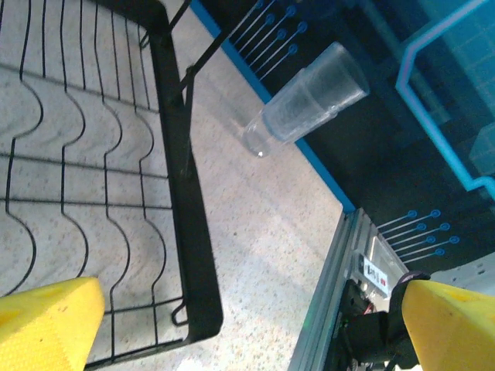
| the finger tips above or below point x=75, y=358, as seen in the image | above |
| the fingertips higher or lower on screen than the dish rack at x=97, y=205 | lower |
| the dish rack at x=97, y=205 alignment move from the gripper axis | 14.7 cm to the left, then 7.3 cm down |
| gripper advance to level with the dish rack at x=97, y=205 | 17.4 cm |
